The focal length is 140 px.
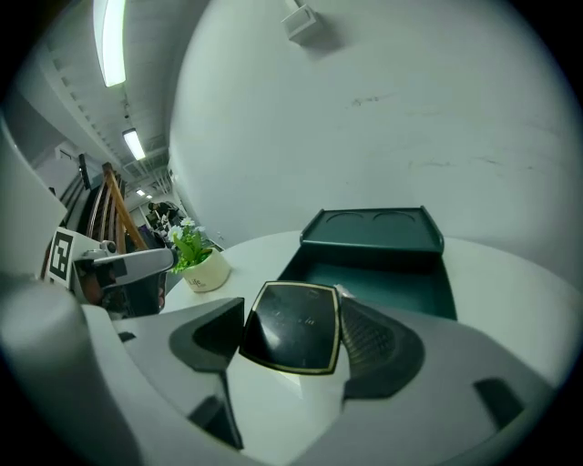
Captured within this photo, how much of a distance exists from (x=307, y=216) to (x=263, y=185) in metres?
0.243

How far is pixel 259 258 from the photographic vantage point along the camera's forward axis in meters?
0.379

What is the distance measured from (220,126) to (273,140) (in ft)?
1.323

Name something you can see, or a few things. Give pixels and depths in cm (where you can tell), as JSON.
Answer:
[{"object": "box", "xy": [373, 268], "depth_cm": 22.5}, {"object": "compact", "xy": [291, 329]}]

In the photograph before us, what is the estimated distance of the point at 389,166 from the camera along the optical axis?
0.827 feet

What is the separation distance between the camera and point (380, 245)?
0.193 meters

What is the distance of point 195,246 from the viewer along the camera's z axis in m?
0.295

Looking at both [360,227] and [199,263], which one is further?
[199,263]

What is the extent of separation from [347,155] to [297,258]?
27.5 cm

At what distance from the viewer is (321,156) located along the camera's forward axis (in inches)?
13.66

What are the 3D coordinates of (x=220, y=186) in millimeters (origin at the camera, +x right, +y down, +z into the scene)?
(-502, -324, 888)

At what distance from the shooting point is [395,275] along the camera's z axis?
0.201m

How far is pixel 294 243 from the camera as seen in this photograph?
0.398m

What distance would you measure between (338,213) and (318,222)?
59 millimetres

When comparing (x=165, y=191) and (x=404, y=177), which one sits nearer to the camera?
(x=404, y=177)

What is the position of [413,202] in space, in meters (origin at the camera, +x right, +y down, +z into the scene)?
(0.278, -0.067, 0.252)

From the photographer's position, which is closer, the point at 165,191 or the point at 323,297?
the point at 323,297

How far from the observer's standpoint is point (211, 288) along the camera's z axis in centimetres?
30.1
